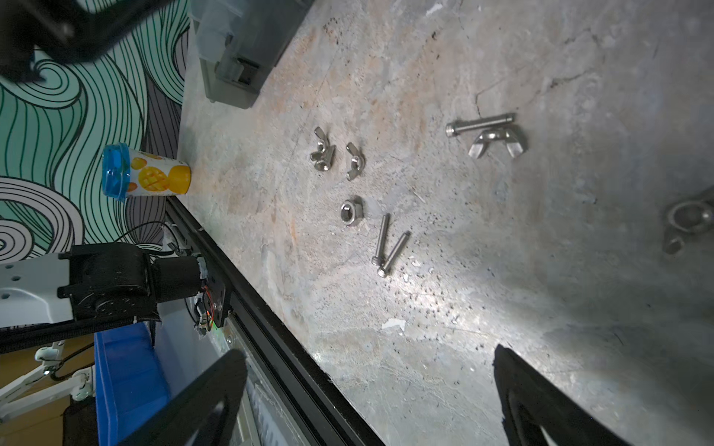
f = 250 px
Compare the depth of the spot at pixel (227,77) and the spot at pixel (637,369). Which is farther? Reply in plain English.
=> The spot at pixel (227,77).
Compare the depth of the spot at pixel (498,267) and the spot at pixel (195,271). Which is farther? Reply in plain English.
=> The spot at pixel (195,271).
Compare the depth of the spot at pixel (170,415) and the spot at pixel (617,243). Which is farther? Reply in plain English.
=> The spot at pixel (617,243).
What is the depth value of the spot at pixel (498,142)? Reply in plain English.
=> 6 inches, roughly.
